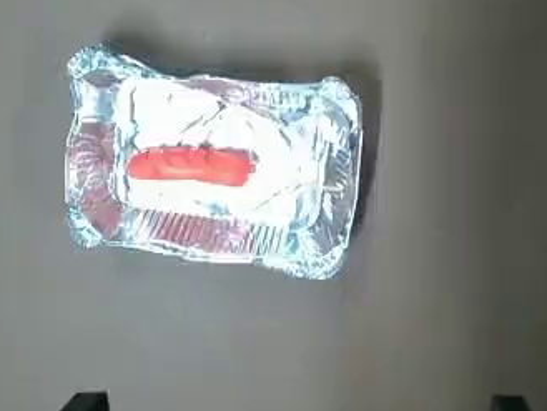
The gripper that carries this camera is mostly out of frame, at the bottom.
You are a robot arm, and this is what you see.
**Question:** Where does the sausage at (x=188, y=163) sit laterally compared with the fingertips (millimetres)? Just the number. Count right as positive.
**Answer:** -118

**Question:** Moving forward 800 mm along where it's aimed, does the hand stay short of the sausage at (x=188, y=163)?
**Answer:** No.

**Question:** In the wrist-mounted camera's picture, how far above or below the tool's aim does the sausage at (x=188, y=163) appear (millimetres)? Just the number. Positive means up.
**Answer:** 30

